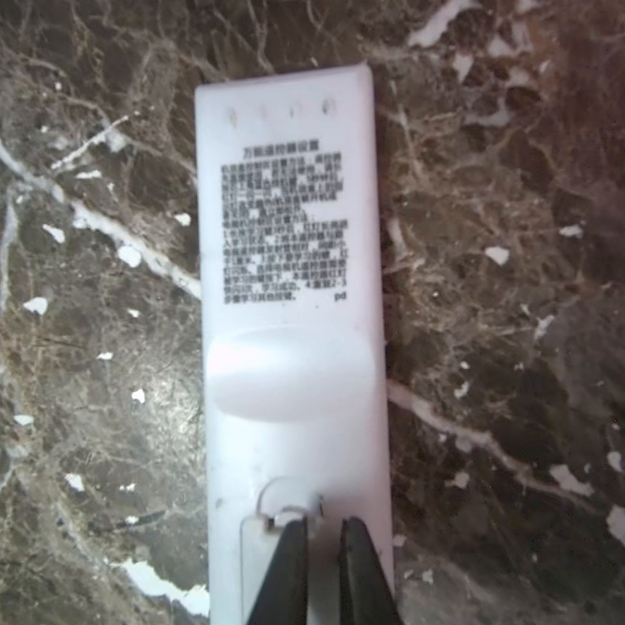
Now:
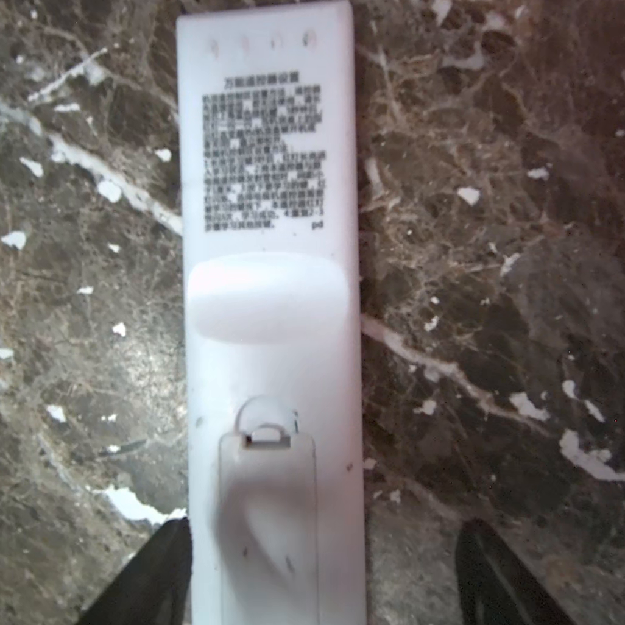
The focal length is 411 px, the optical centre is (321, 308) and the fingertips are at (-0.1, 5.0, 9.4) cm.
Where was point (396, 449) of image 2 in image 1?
[427, 525]
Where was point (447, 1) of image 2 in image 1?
[468, 58]
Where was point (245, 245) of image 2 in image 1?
[266, 318]
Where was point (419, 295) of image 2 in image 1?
[447, 359]
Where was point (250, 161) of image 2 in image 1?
[269, 232]
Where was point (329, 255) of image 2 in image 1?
[353, 327]
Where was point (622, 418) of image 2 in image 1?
out of view
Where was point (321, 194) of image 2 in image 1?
[343, 264]
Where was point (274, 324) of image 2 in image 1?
[296, 400]
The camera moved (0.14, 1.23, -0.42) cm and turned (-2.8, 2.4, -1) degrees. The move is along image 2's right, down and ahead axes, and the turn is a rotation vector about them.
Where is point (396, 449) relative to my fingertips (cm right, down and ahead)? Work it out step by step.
Match in image 1: (427, 525)
Lens distortion: small
With the camera's turn undone = (427, 525) rotated by (2.8, -2.4, 1) degrees = (403, 500)
Parallax in y = 500 − 449 = 51 px
Pixels from centre = 500 − 308 = 192 px
Depth = (focal length × move down − pixels from centre × move ahead) ÷ parallax = (411 × 1.23 − 192 × (-0.42)) ÷ 51 = (505.53 − (-80.64)) ÷ 51 = 586.17 ÷ 51 = 11.5 cm
Right of the camera ≈ 2.1 cm
Down from the camera ≈ 3.7 cm
Offset = (right, down, depth) − fingertips = (2.1, 3.7, 11.5) − (-0.1, 5.0, 9.4) = (2.2, -1.3, 2.1) cm
Between the fingers? no
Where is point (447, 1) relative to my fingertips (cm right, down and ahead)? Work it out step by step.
Match in image 1: (468, 58)
Lens distortion: small
With the camera's turn undone = (468, 58) rotated by (2.8, -2.4, 1) degrees = (458, 36)
Parallax in y = 36 − 1 = 35 px
Pixels from centre = 36 − 308 = -272 px
Depth = (focal length × move down − pixels from centre × move ahead) ÷ parallax = (411 × 1.23 − (-272) × (-0.42)) ÷ 35 = (505.53 − 114.24) ÷ 35 = 391.29 ÷ 35 = 11.2 cm
Right of the camera ≈ 3.4 cm
Down from the camera ≈ -7.9 cm
Offset = (right, down, depth) − fingertips = (3.4, -7.9, 11.2) − (-0.1, 5.0, 9.4) = (3.5, -12.9, 1.8) cm
Between the fingers? no
